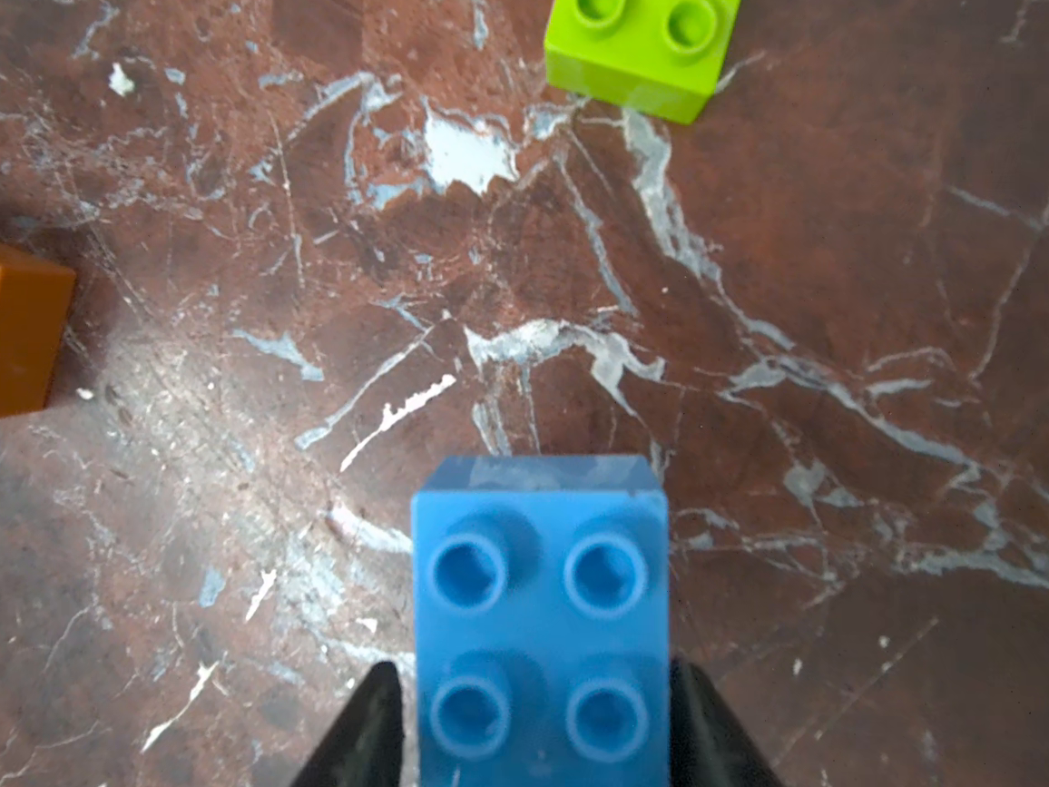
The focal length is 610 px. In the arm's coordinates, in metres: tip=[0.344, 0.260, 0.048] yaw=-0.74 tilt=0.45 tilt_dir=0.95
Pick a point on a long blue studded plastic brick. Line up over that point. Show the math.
Long blue studded plastic brick: pixel (535, 533)
Going straight down, the gripper lands at: (534, 689)
Offset right in the image ~ 0.001 m
Offset up in the image ~ 0.028 m
Image right, in the arm's axes = (cos(yaw), sin(yaw)) = (cos(-0.74), sin(-0.74)) = (0.738, -0.674)
Image up, in the arm's axes = (-sin(yaw), cos(yaw)) = (0.674, 0.738)
Move = offset right * image right + offset up * image up = 0.001 * (0.738, -0.674) + 0.028 * (0.674, 0.738) = (0.020, 0.020) m
New position = tip + move = (0.344, 0.260) + (0.020, 0.020) = (0.364, 0.280) m
Length of the move = sqrt(0.020**2 + 0.020**2) = 0.028 m
Lined up before the move (within 0.02 m)? 0.028 >= 0.02, so no
